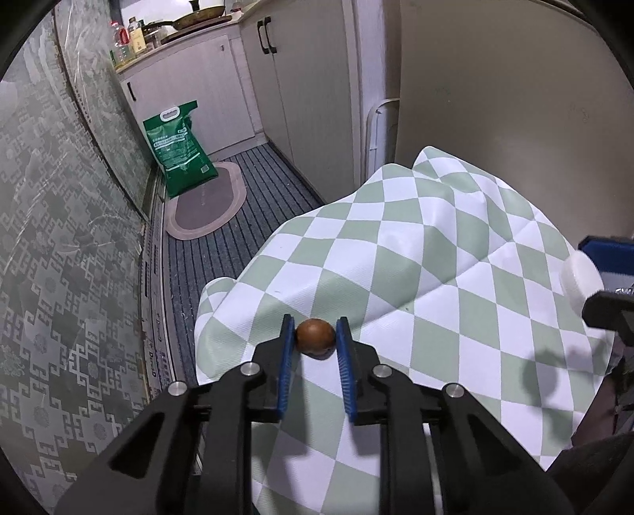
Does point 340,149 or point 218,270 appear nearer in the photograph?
point 340,149

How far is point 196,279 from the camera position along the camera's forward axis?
708mm

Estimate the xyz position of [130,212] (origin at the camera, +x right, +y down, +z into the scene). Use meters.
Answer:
(-0.606, -0.164, 0.621)

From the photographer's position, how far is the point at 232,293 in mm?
144

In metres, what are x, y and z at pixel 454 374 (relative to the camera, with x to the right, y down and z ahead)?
(0.074, 0.059, 0.103)

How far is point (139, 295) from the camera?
52.9 cm

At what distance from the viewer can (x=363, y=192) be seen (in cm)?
21.4

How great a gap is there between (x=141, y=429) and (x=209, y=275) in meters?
0.726

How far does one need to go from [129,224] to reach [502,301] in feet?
2.831

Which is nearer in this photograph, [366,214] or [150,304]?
[366,214]

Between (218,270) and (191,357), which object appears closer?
(191,357)

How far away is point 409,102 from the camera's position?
1.062ft

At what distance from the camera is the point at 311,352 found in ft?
0.377

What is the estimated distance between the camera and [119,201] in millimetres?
559

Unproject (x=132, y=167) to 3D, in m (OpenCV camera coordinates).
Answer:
(-0.772, -0.402, 0.757)

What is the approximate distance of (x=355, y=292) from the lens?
0.129 m

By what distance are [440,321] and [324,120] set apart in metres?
0.524

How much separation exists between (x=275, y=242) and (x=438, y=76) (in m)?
0.329

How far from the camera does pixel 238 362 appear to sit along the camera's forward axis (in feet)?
0.375

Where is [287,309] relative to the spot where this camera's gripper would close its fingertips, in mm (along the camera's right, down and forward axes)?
(-14, -10, -3)

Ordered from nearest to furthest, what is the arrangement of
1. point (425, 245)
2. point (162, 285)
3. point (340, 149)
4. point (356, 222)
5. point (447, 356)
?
point (447, 356) < point (425, 245) < point (356, 222) < point (340, 149) < point (162, 285)

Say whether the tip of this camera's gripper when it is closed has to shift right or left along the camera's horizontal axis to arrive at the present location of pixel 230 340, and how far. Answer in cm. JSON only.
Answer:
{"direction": "left", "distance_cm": 4.5}

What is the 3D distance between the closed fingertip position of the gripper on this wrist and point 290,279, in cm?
3.1

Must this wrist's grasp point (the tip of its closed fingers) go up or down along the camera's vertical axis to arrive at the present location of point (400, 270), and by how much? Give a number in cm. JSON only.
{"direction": "up", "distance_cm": 3.0}

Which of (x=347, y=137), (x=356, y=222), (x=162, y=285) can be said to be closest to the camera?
(x=356, y=222)

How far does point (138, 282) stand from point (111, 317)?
192 mm

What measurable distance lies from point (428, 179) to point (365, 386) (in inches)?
6.86
